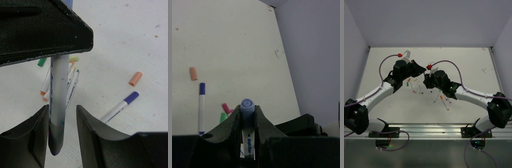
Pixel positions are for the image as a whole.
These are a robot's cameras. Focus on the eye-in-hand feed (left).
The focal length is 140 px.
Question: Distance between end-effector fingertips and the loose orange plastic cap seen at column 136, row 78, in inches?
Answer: 8.0 in

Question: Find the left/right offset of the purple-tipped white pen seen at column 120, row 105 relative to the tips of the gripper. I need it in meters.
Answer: right: 0.115 m

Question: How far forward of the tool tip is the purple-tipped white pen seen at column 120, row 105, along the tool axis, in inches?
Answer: 2.6 in

